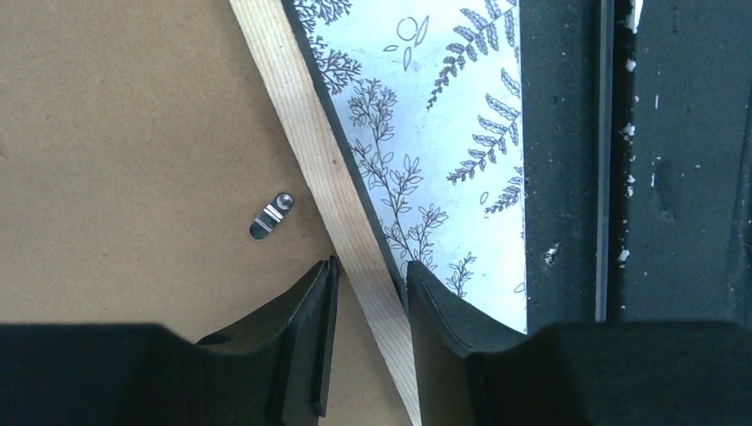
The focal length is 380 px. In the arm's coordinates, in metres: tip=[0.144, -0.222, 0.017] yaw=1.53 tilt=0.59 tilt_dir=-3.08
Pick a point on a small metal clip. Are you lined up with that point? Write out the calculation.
Small metal clip: at (278, 208)
Where the gripper would land: (372, 265)
Offset right in the picture ~ -0.035 m
Offset up in the picture ~ 0.023 m
Picture right, in the arm's axes = (cos(yaw), sin(yaw)) = (cos(1.53), sin(1.53)) = (0.041, 0.999)
Picture up, in the arm's axes = (-sin(yaw), cos(yaw)) = (-0.999, 0.041)
Move = offset right * picture right + offset up * picture up = -0.035 * (0.041, 0.999) + 0.023 * (-0.999, 0.041) = (-0.024, -0.034) m
Goal = tip + move = (0.144, -0.222) + (-0.024, -0.034) = (0.120, -0.256) m
Length of the move = sqrt((-0.024)**2 + (-0.034)**2) = 0.042 m
Lined up (within 0.02 m)? 0.042 >= 0.02, so no
